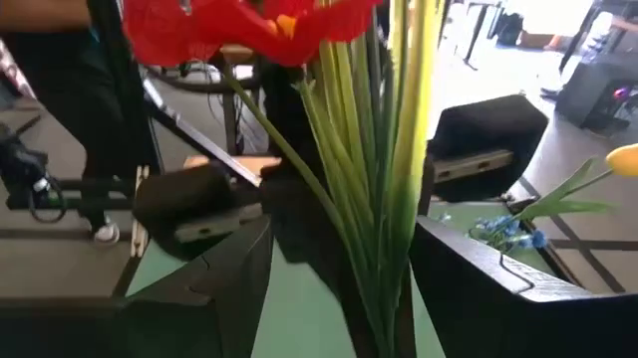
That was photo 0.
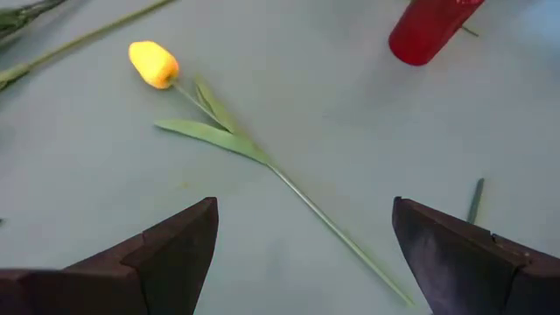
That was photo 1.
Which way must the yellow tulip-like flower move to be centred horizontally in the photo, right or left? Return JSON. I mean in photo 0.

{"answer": "left"}

